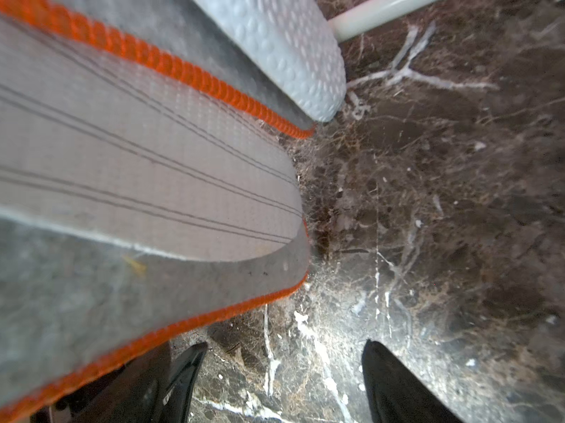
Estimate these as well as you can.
Query: Which would the camera see as farther away: point (442, 362) or point (212, 400)?
Result: Point (212, 400)
Query: Need depth of point (524, 164) from the camera. Answer in m.
Result: 0.121 m
Query: Which one is deeper in the image, point (284, 53) or point (320, 276)?
Result: Point (320, 276)
